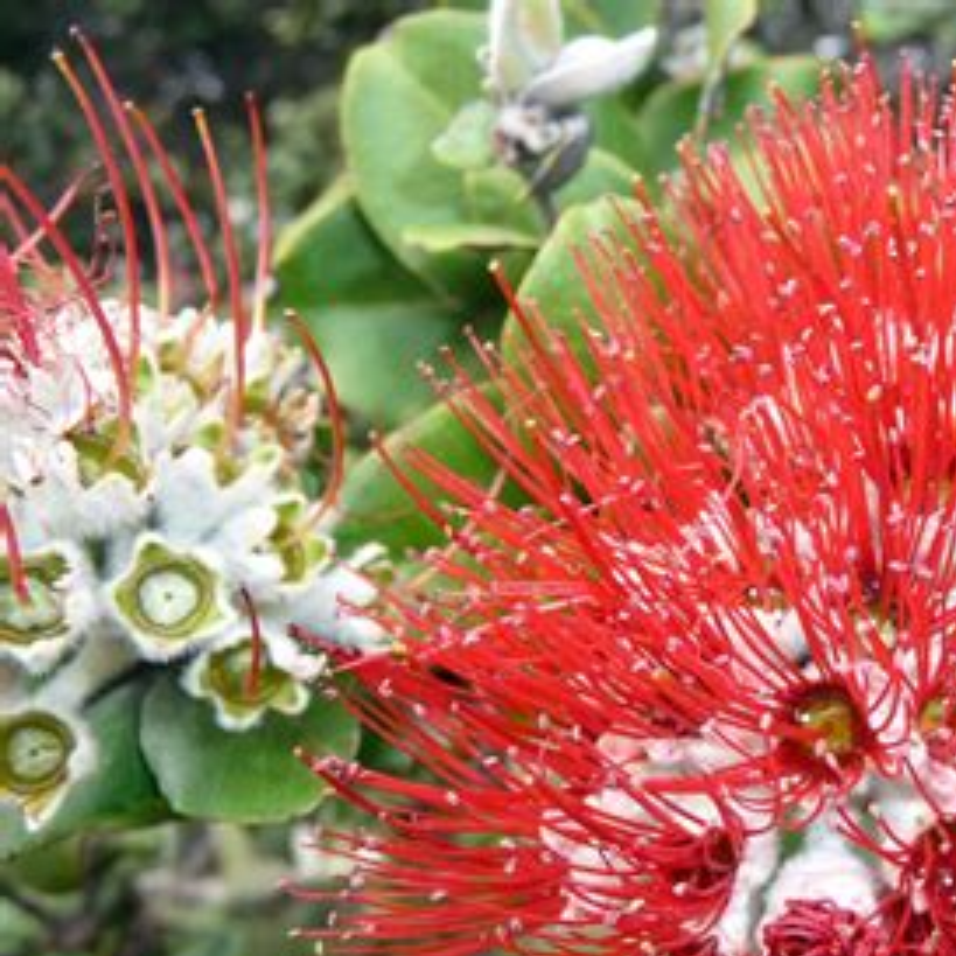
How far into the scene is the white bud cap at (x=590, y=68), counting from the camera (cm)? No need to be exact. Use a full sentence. Relative to the camera, the white bud cap at (x=590, y=68) sits at a depth of 21 centimeters.
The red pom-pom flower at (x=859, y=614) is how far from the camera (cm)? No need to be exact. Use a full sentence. The red pom-pom flower at (x=859, y=614) is at a depth of 19 centimeters.
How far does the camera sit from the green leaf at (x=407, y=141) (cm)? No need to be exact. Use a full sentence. Looking through the camera, the green leaf at (x=407, y=141) is about 23 centimeters away.
